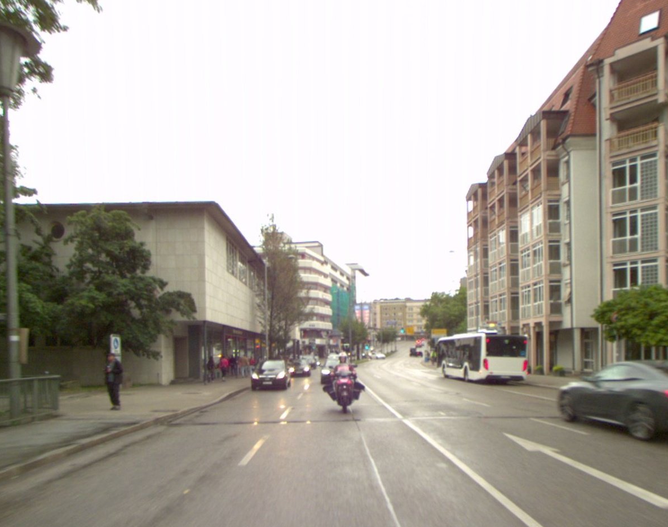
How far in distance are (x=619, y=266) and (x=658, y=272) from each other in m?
1.89

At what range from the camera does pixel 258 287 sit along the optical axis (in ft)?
151

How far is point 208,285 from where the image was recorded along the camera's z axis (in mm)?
27889

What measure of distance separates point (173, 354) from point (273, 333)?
15999 mm

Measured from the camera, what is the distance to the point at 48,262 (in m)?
27.4

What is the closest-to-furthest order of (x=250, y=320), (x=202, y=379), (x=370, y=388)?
(x=370, y=388)
(x=202, y=379)
(x=250, y=320)

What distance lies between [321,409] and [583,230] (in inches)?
1014

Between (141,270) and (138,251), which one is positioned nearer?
(138,251)

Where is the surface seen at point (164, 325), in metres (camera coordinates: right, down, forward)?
(-8.20, 3.05, 24.50)

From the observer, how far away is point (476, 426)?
1101 cm

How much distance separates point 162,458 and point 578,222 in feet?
107

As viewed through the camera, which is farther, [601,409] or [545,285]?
[545,285]

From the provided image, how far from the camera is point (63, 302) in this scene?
27.3 meters

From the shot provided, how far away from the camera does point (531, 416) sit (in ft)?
42.5

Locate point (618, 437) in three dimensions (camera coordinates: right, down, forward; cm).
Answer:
(539, 330, 933)

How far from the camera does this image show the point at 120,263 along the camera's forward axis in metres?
24.9

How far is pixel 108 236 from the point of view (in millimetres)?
25241

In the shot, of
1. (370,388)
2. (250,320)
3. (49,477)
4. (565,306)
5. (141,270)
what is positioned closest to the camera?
(49,477)

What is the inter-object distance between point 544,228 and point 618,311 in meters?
12.5

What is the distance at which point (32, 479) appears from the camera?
22.6 feet

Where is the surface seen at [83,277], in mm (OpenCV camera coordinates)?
(-12051, 783, 24804)

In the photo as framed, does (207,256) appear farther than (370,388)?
Yes

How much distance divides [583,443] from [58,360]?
26570 millimetres
